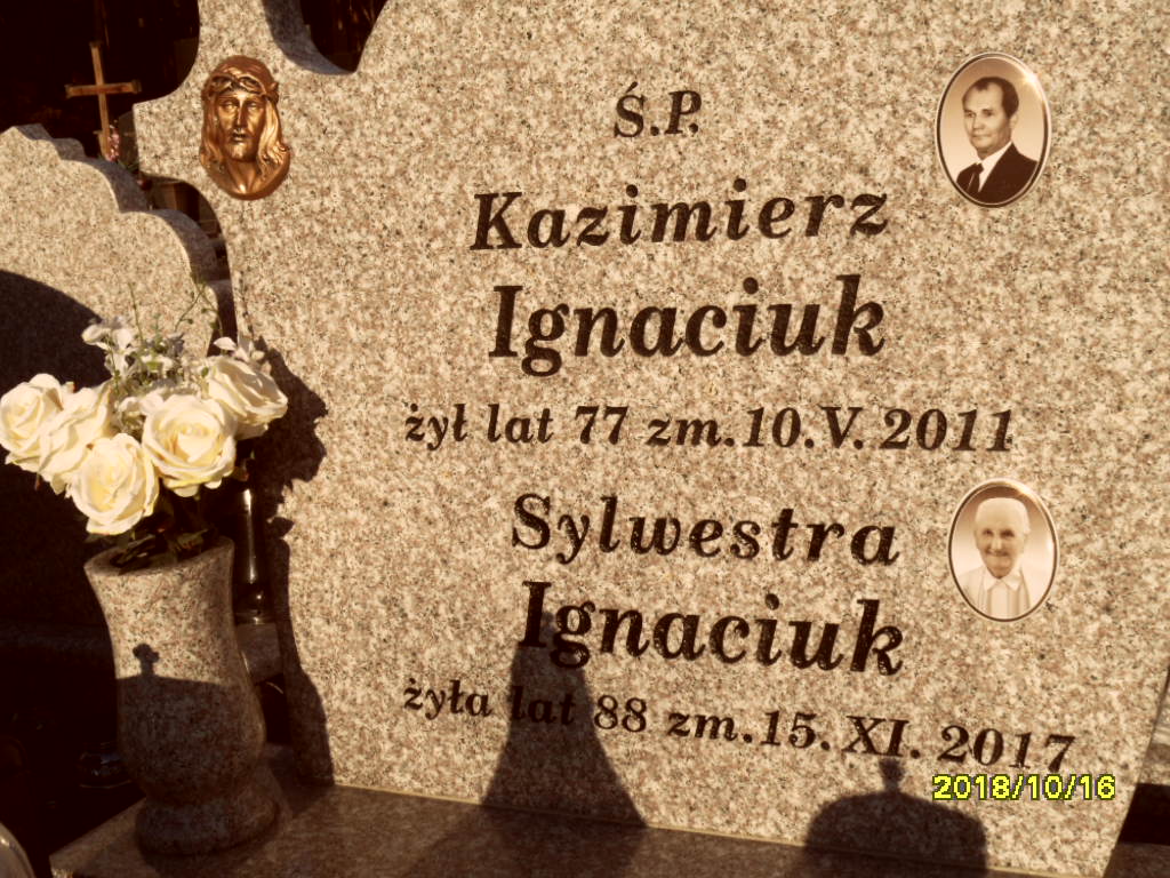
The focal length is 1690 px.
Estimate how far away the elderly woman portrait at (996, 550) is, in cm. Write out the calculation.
Endpoints: (1002, 480), (1002, 621)
Real span: about 11.5 cm
Span in the image = 621 - 480 = 141 px
Distance = focal length * real span / span in the image = 1690 * 11.5 / 141 = 137.8 cm
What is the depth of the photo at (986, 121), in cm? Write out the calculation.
Endpoints: (992, 54), (992, 207)
Real span: about 12.0 cm
Span in the image = 207 - 54 = 153 px
Distance = focal length * real span / span in the image = 1690 * 12.0 / 153 = 132.5 cm
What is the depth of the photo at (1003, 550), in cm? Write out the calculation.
Endpoints: (1000, 479), (1000, 621)
Real span: about 11.6 cm
Span in the image = 621 - 479 = 142 px
Distance = focal length * real span / span in the image = 1690 * 11.6 / 142 = 138.1 cm
